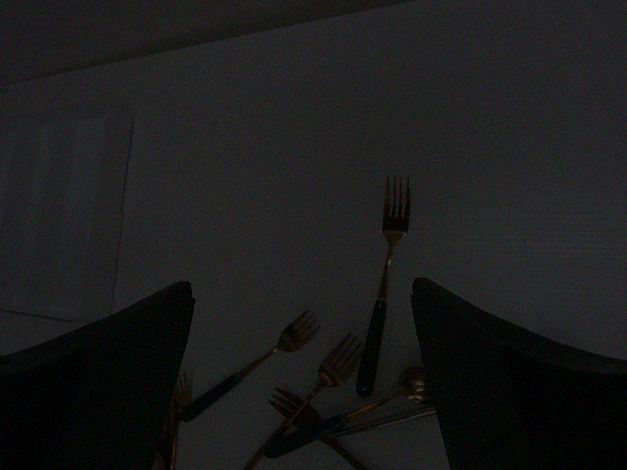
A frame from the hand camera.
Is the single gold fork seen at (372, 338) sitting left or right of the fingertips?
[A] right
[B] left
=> [A] right
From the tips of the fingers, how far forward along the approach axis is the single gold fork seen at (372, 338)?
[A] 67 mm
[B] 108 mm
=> [A] 67 mm
